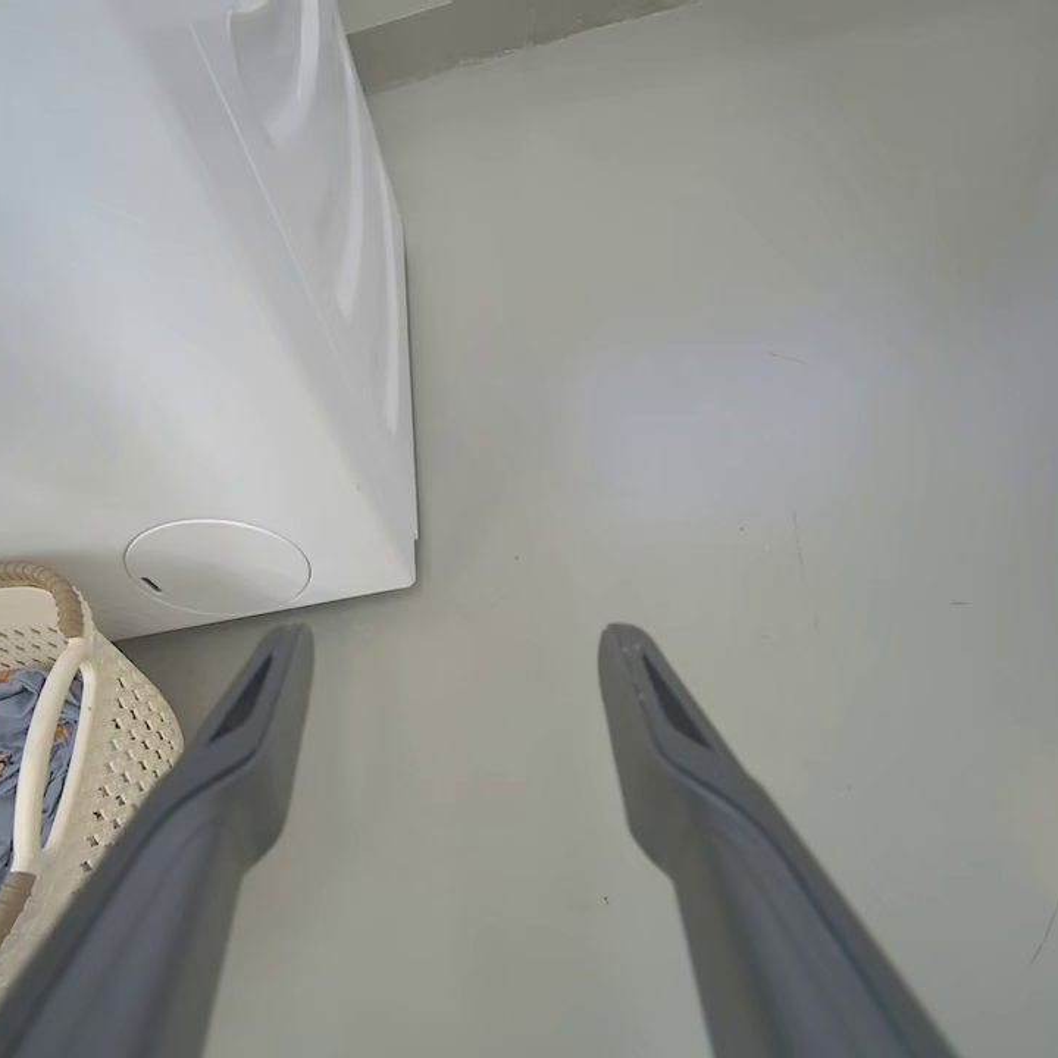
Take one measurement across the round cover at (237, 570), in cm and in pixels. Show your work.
Physical span ~ 10.5 cm
Edges: (122, 557), (310, 579)
Span in pixels = sqrt((310 - 122)**2 + (579 - 557)**2) = 189 px
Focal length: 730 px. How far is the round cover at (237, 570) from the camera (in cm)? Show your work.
Distance = focal length * physical span / span in pixels = 730 * 10.5 / 189 = 40.6 cm
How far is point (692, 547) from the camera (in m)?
0.442
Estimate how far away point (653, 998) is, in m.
0.322
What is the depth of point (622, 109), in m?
0.734
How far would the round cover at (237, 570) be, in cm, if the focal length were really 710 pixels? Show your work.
Distance = focal length * physical span / span in pixels = 710 * 10.5 / 189 = 39.4 cm
